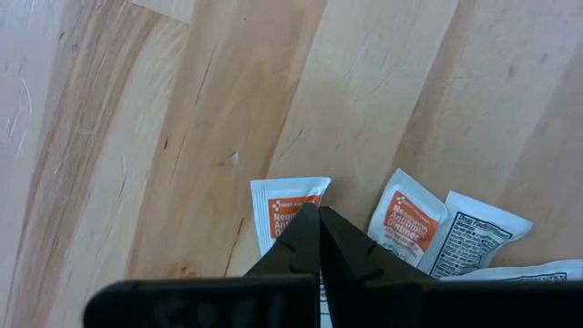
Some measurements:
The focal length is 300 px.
**Question:** Tell me the distance from the camera to the orange-labelled sachet at (406,219). Measure in millimetres.
**Answer:** Around 113 millimeters

**Question:** What is the distance between the camera and the spot at (69,181), in millimetres?
**Answer:** Around 116 millimeters

**Question:** How far into the scene is the white-and-orange packet at (278,200), counting from the camera, in millimetres?
**Answer:** Around 115 millimeters

**Question:** Find the depth of the wooden table at (182,109). Measure in millimetres.
**Answer:** Around 111 millimeters

**Question:** Range to the spot at (409,252), in millimetres?
**Answer:** Around 115 millimeters

**Question:** How far away from the viewer does the spot at (158,243) sit, in millimetres?
**Answer:** Around 121 millimeters

**Question:** What's the camera depth reading for the spot at (344,25), in millimetres?
**Answer:** Around 105 millimeters

